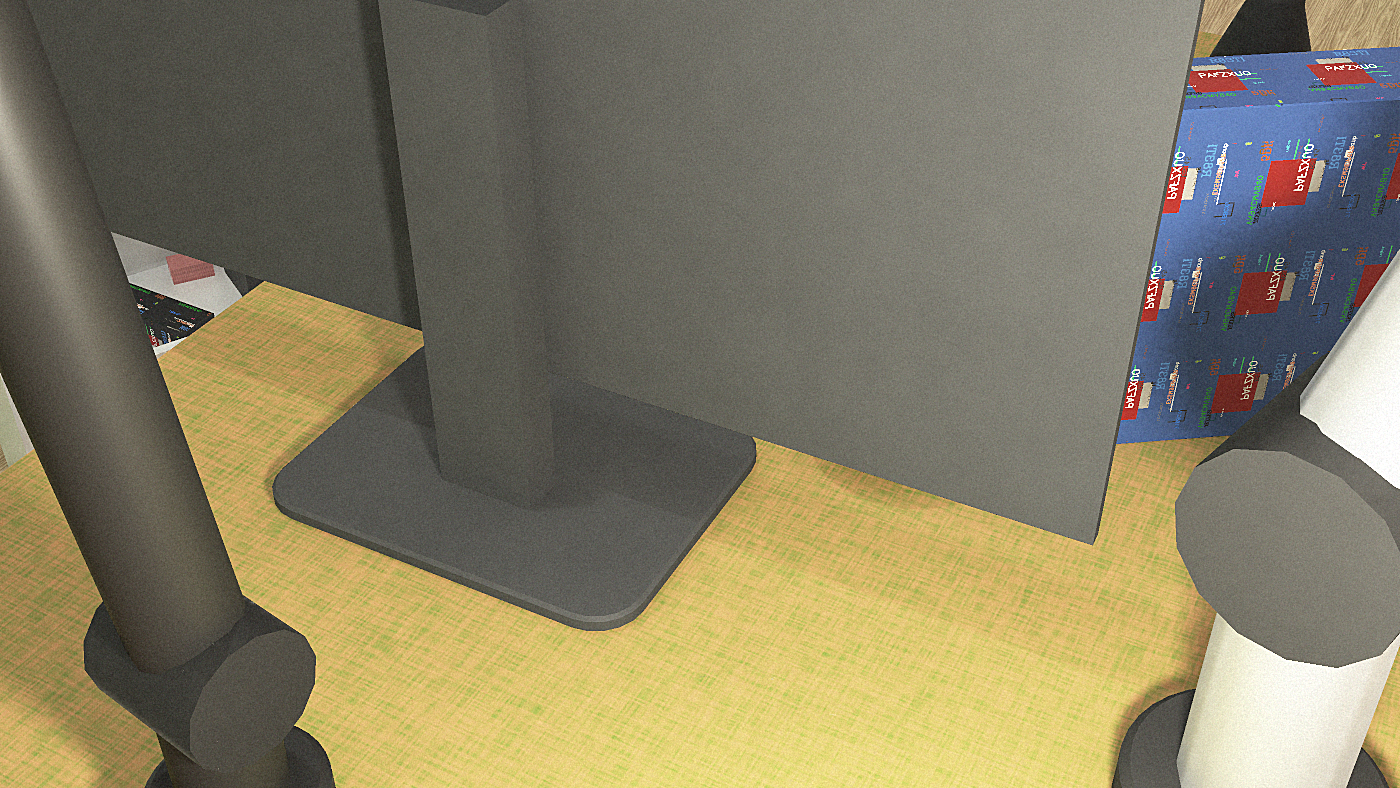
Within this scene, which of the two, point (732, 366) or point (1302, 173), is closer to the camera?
point (732, 366)

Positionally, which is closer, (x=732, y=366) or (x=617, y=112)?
(x=617, y=112)

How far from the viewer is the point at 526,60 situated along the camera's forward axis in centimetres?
68.5

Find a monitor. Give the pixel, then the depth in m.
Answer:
[660, 248], 0.708 m

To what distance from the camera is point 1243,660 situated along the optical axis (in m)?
0.576

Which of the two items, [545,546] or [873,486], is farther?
[873,486]

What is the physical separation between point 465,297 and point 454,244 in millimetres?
29

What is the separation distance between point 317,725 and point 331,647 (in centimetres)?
4.8

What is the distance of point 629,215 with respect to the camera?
2.317ft

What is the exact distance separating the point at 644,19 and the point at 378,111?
16.4 cm

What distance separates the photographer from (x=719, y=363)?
72.9cm

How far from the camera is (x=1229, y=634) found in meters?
0.581

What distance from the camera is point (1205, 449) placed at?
0.865 meters

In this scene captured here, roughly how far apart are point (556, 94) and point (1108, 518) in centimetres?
36.2

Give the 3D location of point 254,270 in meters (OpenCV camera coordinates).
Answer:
(-0.240, -0.067, 0.853)

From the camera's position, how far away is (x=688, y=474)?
32.85 inches

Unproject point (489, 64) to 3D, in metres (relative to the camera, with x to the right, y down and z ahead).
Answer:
(-0.088, -0.138, 0.661)

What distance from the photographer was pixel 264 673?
0.581 metres
